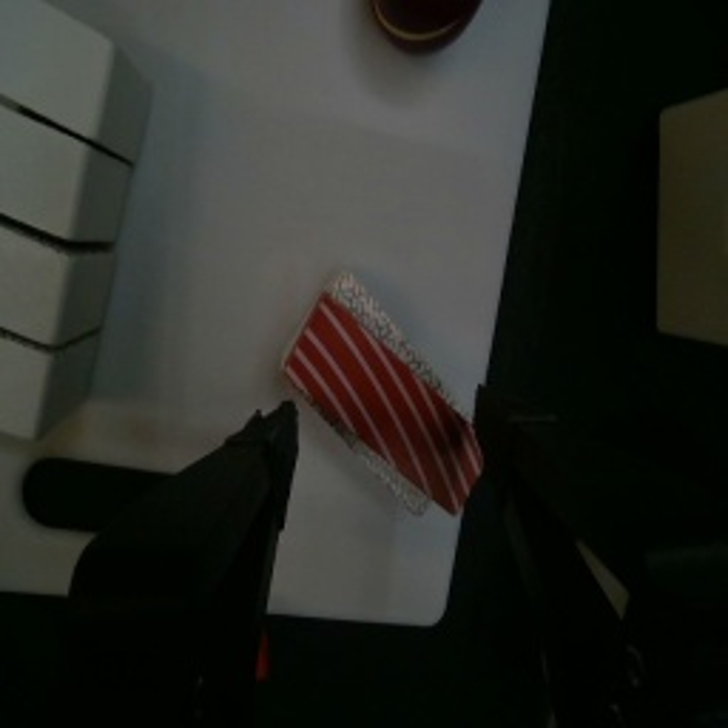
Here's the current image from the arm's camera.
3D distance between point (x=348, y=268) and point (x=280, y=66) (inches): 2.5
point (x=211, y=533) depth value (inches): 3.1
point (x=348, y=268) depth value (inches): 7.3
depth reading for point (x=558, y=137) (inches): 7.8
point (x=280, y=66) camera range (inches): 6.7
point (x=197, y=348) range from camera (inches): 7.0
